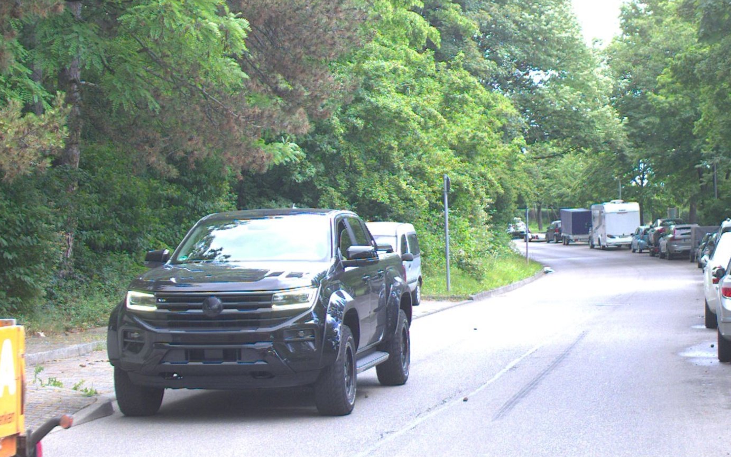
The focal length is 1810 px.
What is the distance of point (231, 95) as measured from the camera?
34.0 meters

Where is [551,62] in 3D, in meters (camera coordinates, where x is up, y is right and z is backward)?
(7.26, 8.21, -79.87)

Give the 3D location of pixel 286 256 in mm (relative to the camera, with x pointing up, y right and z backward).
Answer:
(-288, -816, -18614)

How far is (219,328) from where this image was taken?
50.2 ft

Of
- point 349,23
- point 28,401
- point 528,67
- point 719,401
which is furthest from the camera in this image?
point 528,67

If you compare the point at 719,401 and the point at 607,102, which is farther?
the point at 607,102

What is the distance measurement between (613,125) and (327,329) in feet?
215

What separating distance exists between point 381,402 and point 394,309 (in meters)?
1.03

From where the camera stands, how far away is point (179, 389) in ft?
52.9

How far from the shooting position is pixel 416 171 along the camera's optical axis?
44.3 meters

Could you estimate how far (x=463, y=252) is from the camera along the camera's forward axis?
43.4 m

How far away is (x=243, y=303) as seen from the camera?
600 inches

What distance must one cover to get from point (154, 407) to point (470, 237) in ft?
112

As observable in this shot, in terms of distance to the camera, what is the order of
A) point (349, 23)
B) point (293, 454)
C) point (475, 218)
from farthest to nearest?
point (475, 218) → point (349, 23) → point (293, 454)

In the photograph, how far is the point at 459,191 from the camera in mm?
47149

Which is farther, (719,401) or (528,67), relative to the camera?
(528,67)

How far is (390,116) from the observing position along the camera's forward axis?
4442 centimetres

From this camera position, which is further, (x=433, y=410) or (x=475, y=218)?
(x=475, y=218)

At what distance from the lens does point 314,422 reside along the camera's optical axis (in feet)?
49.5

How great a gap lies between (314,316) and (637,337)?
12027 millimetres

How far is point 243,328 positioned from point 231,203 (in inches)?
948

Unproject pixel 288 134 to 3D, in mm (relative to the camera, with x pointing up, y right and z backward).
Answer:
(1984, -1633, -38730)

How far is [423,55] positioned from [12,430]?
45.0 meters
